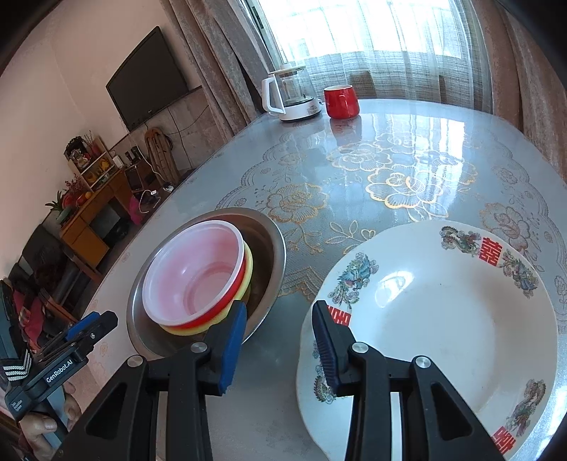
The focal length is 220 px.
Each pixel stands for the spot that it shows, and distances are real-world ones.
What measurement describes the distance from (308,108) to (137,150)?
2052 mm

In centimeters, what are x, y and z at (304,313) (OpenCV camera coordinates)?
(2.3, 5.9, 18.8)

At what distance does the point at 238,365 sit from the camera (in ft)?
0.561

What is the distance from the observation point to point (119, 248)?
210.2cm

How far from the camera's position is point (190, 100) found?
1.174 meters

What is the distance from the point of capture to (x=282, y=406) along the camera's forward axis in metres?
0.137

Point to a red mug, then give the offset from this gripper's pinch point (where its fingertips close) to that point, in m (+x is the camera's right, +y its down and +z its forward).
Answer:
(341, 101), offset (0.156, -0.402, 0.311)

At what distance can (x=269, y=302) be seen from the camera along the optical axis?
0.467ft

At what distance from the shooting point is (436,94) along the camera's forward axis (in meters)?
0.597

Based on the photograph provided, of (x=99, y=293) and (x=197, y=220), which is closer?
(x=197, y=220)

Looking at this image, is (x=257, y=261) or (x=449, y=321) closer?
(x=449, y=321)

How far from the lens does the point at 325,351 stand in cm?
8.3

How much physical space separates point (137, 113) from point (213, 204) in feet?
6.046

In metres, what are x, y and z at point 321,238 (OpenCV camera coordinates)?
(0.048, -0.011, 0.241)

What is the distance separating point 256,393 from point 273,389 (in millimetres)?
16

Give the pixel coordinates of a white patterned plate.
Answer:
(443, 319)

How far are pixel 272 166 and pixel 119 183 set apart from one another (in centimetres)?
257.6

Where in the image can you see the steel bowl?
(273,245)

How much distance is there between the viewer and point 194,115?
127.7 cm

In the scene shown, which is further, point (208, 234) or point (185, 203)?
point (185, 203)
